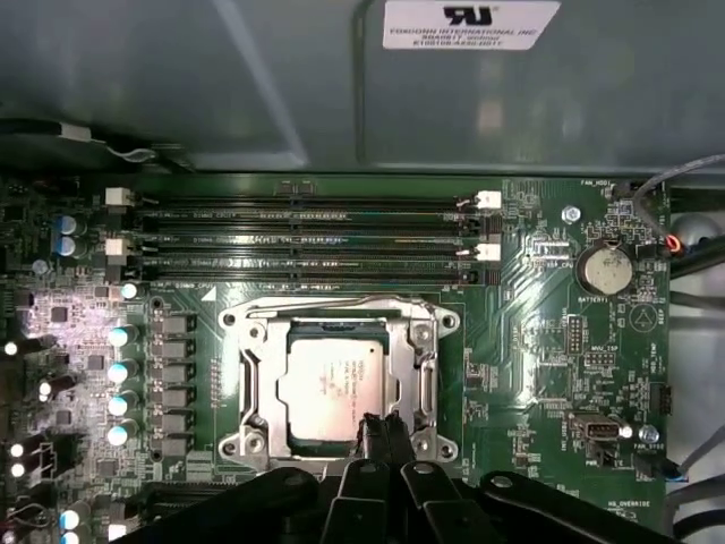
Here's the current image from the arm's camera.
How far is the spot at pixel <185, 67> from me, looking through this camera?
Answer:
10.5 cm
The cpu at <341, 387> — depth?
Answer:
18.5 cm
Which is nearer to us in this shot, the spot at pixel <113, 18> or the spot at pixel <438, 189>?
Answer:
The spot at pixel <113, 18>
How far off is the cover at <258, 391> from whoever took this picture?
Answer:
18.8 cm
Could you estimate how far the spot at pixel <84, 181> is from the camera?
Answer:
19.3 cm
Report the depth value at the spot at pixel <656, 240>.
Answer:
19.1 cm
